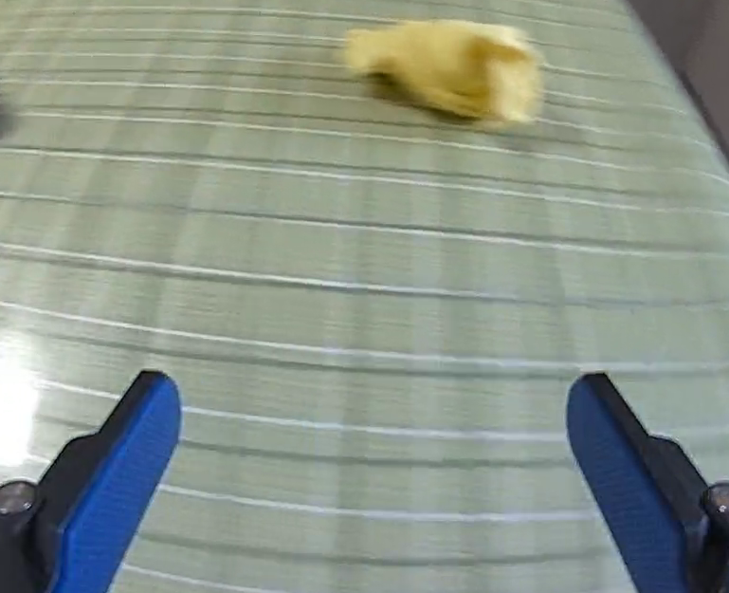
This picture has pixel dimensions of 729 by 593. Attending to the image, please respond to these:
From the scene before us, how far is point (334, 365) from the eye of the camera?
8.74 inches

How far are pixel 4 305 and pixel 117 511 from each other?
183 mm

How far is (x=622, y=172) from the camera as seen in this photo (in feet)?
0.977

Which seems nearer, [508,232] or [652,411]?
[652,411]

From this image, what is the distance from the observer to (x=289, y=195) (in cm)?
26.9

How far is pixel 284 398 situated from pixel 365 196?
0.109 meters

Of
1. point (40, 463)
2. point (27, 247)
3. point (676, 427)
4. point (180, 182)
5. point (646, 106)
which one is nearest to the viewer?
point (40, 463)

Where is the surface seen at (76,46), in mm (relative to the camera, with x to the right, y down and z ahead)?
(-198, -164, 331)

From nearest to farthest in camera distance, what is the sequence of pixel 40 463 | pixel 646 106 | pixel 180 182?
pixel 40 463
pixel 180 182
pixel 646 106

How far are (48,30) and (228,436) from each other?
13.00 inches

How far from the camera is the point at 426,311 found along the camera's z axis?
0.786 ft

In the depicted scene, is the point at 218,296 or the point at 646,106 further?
the point at 646,106

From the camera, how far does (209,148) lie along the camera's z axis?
28.3 centimetres

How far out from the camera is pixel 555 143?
307 mm

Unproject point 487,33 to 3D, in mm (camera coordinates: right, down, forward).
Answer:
(65, -136, 275)

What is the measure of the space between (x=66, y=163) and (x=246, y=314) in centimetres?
13.8

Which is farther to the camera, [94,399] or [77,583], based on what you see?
[94,399]

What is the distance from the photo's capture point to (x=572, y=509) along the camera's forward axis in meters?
0.193

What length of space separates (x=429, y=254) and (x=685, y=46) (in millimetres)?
1915

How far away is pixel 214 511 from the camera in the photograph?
18.6 centimetres

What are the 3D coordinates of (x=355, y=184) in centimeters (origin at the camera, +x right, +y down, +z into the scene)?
(-0.5, -5.4, 27.7)

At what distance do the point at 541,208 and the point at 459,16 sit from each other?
0.190 m

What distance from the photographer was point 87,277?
234 millimetres
